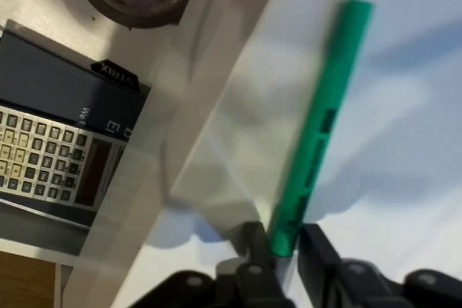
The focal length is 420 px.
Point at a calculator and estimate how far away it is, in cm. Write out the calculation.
Location: (28, 156)
Opposite edges: (26, 196), (46, 118)
Size in the image = sqrt((46 - 26)^2 + (196 - 118)^2) = 81 px
Physical size ≈ 6.8 cm
Depth = focal length * physical size / size in the image = 420 * 6.8 / 81 = 35.3 cm
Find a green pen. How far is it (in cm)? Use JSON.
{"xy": [345, 34], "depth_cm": 13.6}
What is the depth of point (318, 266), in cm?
14.4
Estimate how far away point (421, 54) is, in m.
0.151
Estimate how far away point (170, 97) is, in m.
0.232
